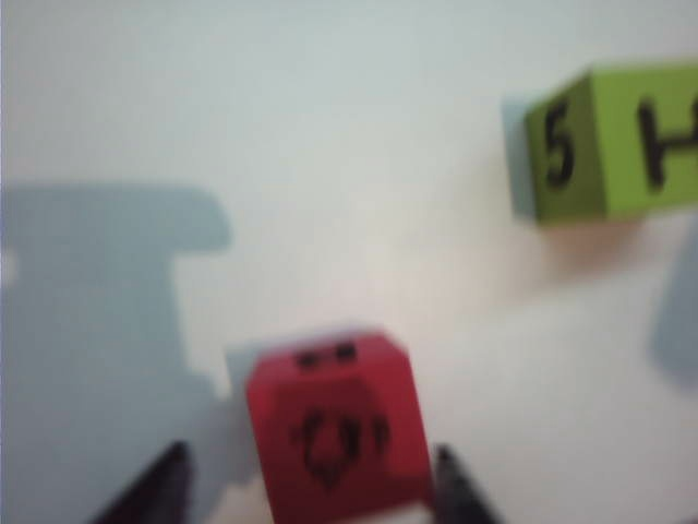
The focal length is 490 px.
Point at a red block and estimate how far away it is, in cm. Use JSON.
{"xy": [335, 415], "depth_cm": 14.7}
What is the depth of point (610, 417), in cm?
21.1
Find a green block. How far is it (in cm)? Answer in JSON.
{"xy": [614, 139], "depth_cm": 16.0}
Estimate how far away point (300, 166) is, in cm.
19.8
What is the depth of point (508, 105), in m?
0.21
